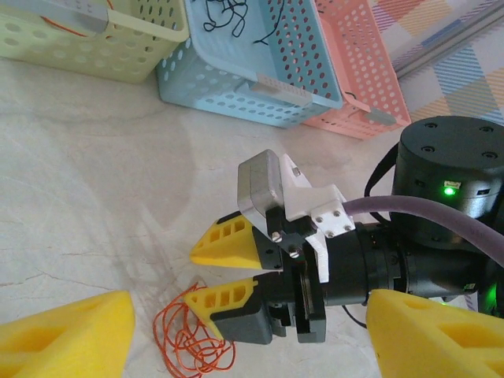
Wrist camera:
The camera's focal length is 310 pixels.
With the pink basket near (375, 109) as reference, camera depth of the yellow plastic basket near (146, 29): closer.
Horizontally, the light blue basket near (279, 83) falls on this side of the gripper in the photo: right
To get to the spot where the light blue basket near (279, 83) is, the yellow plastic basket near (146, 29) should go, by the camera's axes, 0.103m right, 0.011m down and 0.080m forward.
